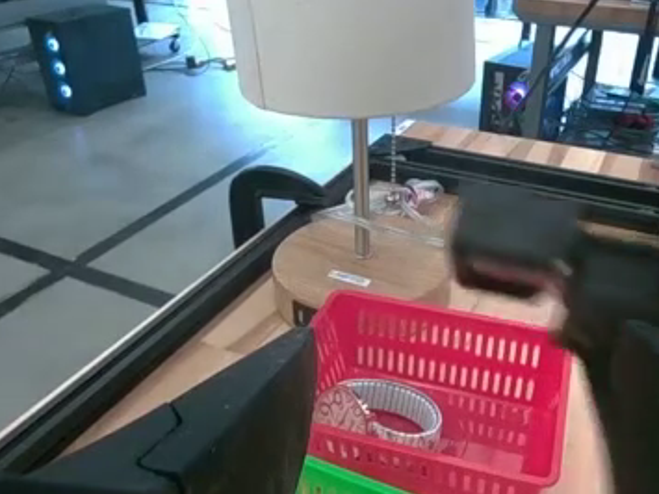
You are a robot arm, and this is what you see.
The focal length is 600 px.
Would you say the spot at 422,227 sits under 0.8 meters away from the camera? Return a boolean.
True
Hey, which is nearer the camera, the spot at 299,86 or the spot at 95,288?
The spot at 299,86.
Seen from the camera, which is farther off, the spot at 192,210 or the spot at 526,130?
The spot at 192,210.
